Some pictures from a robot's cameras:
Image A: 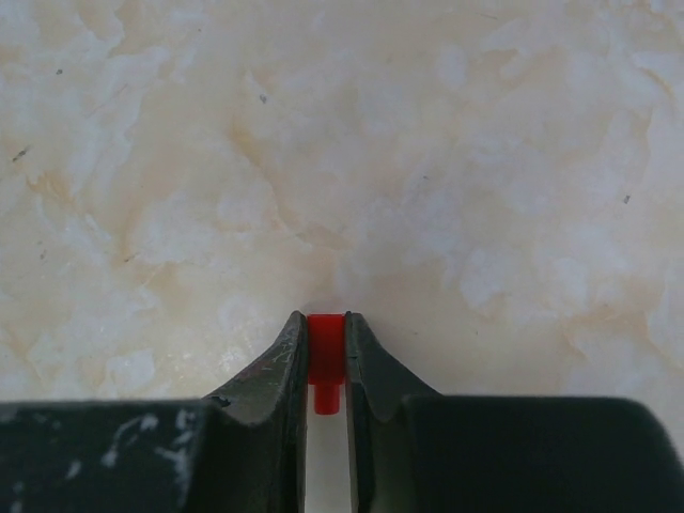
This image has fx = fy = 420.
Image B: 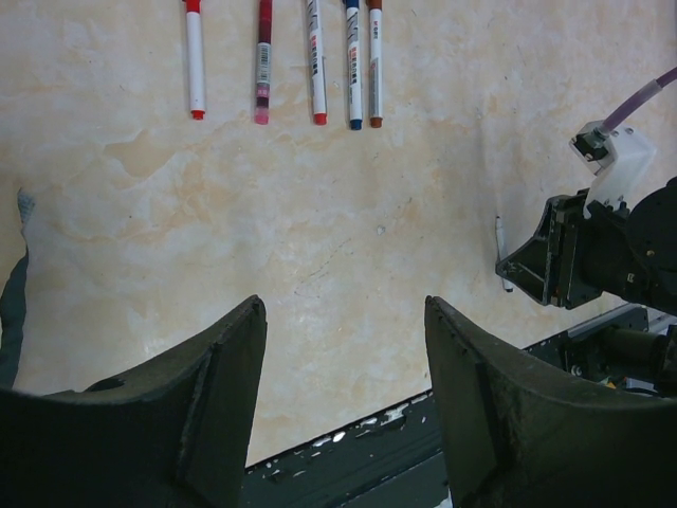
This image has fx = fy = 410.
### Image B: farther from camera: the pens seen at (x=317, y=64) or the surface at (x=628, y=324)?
the surface at (x=628, y=324)

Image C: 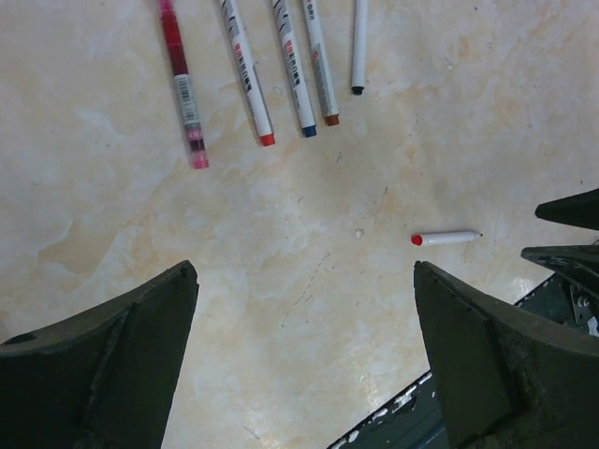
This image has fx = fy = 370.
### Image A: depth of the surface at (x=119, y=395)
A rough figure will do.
15 cm

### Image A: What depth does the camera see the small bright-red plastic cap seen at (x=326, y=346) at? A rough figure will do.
14 cm

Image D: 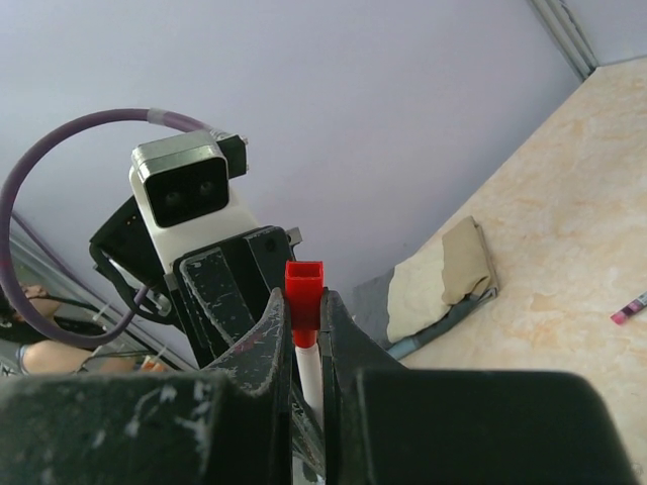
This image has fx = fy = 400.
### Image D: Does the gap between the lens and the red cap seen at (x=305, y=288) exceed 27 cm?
no

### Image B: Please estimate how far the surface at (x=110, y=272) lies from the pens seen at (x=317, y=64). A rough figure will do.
22 cm

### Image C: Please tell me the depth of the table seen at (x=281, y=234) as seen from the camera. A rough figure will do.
28 cm

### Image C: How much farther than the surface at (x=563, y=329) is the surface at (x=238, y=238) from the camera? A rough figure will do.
18 cm

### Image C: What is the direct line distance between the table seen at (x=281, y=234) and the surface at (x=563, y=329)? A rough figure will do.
21 cm

